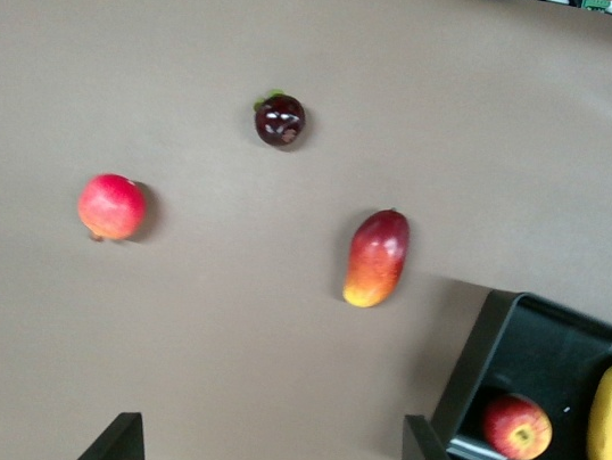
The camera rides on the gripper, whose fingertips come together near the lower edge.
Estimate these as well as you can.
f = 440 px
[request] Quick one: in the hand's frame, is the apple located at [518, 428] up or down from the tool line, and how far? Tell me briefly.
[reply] You'd move 147mm down.
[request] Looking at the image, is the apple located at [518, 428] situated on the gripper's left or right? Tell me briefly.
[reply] Easy: right.
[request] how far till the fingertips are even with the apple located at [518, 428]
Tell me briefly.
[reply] I'd say 327mm.
